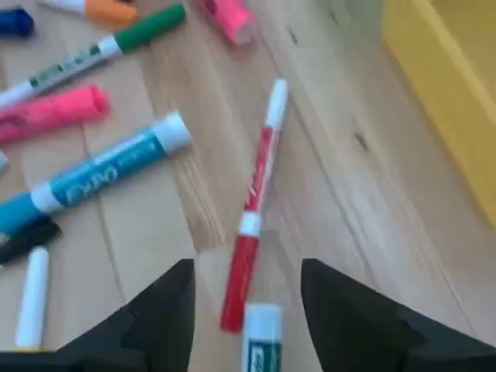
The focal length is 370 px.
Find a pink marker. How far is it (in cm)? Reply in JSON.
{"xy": [14, 123], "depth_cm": 21.9}
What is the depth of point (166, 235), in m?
0.201
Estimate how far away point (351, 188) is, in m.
0.192
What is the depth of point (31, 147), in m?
0.229
